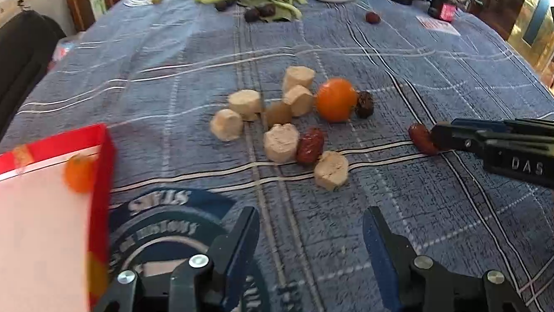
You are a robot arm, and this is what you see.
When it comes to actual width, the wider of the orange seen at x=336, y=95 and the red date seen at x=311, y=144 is the orange.
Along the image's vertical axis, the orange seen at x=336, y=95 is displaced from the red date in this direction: up.
